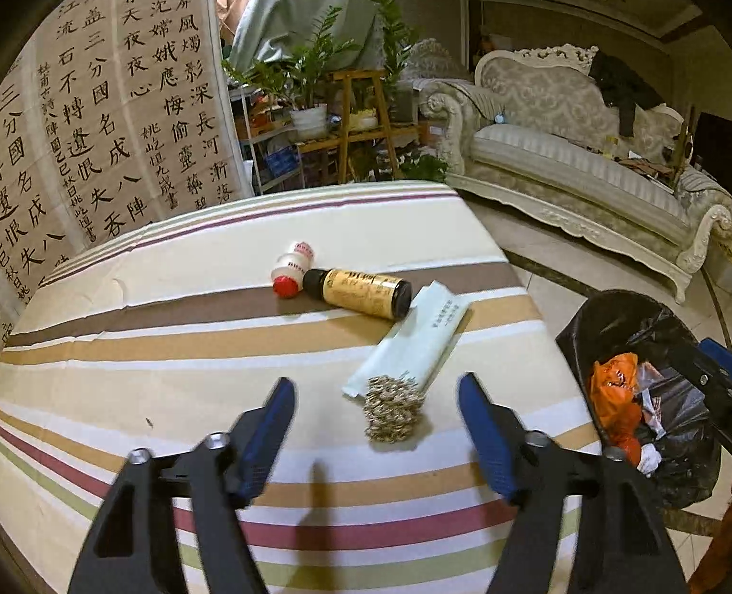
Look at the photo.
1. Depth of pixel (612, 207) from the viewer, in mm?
965 mm
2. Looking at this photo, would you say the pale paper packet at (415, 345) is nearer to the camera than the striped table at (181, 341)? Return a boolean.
true
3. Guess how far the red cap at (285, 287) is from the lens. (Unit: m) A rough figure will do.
0.19 m
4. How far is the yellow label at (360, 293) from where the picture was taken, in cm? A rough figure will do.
17 cm
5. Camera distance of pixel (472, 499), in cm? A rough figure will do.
10 cm
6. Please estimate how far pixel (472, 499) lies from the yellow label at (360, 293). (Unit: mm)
123 mm
